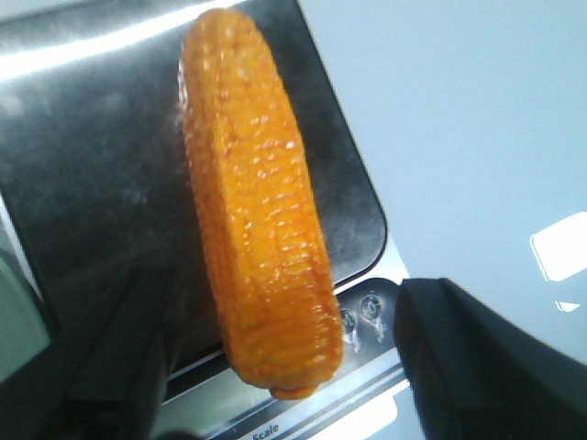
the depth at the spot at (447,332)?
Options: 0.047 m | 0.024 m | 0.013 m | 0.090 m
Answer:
0.090 m
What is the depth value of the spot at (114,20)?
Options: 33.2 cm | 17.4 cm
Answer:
17.4 cm
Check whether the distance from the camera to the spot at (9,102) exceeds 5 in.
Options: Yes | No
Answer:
Yes
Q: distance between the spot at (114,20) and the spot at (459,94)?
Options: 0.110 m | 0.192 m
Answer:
0.192 m
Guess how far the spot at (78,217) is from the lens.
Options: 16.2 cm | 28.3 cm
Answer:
16.2 cm
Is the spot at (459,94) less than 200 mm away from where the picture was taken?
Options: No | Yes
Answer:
No
